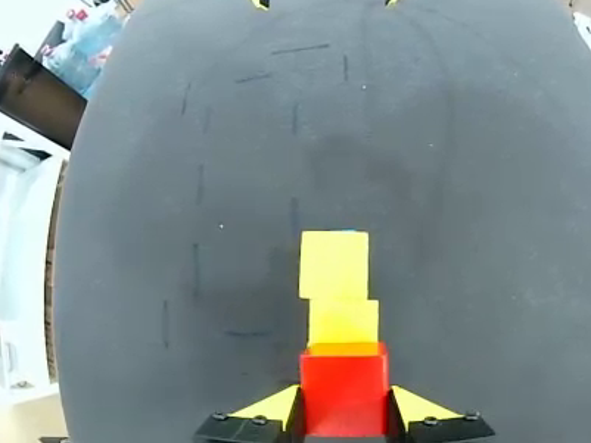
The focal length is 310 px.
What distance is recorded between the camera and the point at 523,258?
19.6cm

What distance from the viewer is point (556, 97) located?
8.80 inches

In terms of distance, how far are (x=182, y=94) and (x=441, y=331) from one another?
333 millimetres

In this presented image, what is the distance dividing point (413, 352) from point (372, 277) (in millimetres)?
64

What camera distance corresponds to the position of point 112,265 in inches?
10.44

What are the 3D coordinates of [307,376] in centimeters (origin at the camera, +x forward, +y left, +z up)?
(9.9, -0.3, -5.4)

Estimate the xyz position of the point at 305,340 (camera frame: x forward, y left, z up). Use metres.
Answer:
(0.217, -0.006, -0.087)

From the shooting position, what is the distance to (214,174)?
264 mm

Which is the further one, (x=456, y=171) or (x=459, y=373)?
(x=456, y=171)

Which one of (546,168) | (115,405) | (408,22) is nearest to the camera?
(546,168)

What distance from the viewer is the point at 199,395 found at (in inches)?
8.60

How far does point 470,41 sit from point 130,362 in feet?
1.535

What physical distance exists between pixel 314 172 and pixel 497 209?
0.150 m

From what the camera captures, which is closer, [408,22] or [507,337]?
[507,337]

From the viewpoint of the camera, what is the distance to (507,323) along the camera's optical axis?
0.186 metres

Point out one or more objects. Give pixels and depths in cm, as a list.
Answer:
- yellow cube [344,321]: 12.5 cm
- red cube [344,387]: 9.4 cm

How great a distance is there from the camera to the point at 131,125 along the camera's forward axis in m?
0.306

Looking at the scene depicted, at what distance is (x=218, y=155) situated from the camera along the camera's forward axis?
0.268 meters
